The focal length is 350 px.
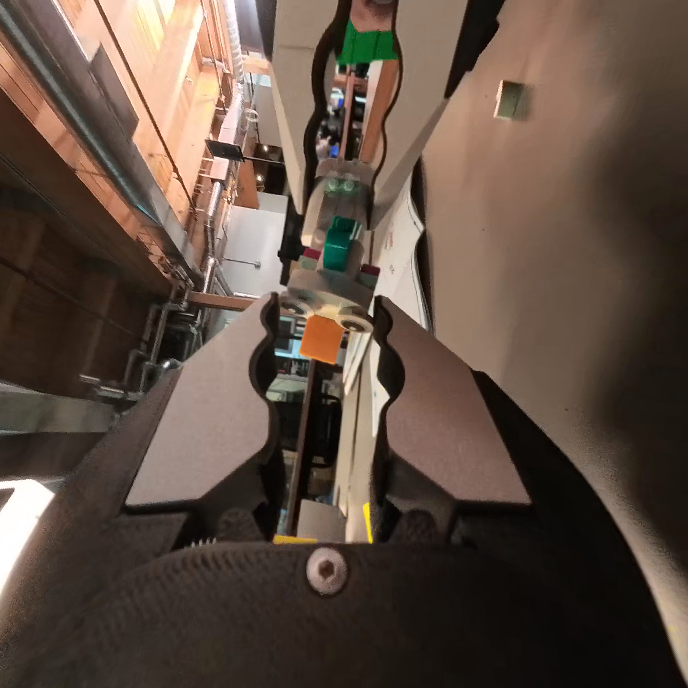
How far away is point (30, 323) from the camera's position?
3.264m

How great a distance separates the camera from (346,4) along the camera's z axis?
13.2 cm

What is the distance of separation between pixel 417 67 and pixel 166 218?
464.2 centimetres

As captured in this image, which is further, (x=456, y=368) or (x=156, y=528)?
(x=456, y=368)

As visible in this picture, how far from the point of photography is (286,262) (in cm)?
266.7

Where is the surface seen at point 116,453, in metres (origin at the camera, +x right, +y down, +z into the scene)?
(-0.047, 0.022, 0.070)

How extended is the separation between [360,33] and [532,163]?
35.9cm

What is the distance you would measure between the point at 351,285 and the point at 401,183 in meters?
0.071

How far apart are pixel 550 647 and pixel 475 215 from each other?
0.190 m

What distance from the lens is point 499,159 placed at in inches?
6.87

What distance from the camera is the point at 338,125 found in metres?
3.206

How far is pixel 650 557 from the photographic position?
8.3 cm

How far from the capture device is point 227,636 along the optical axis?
0.045 meters

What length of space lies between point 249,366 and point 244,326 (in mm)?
21

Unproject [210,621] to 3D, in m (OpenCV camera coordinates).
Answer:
(-0.017, 0.036, 0.046)

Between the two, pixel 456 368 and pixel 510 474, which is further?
pixel 456 368

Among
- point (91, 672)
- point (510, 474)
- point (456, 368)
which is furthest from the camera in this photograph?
point (456, 368)

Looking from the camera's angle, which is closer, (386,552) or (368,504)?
(386,552)

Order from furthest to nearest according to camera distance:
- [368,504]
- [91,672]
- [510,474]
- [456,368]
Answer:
[368,504], [456,368], [510,474], [91,672]

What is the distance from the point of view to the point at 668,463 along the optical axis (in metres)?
0.081

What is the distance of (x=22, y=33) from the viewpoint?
1915 millimetres

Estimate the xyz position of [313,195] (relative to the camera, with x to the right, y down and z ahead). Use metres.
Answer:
(-0.016, -0.075, 0.171)

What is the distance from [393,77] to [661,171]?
627 millimetres
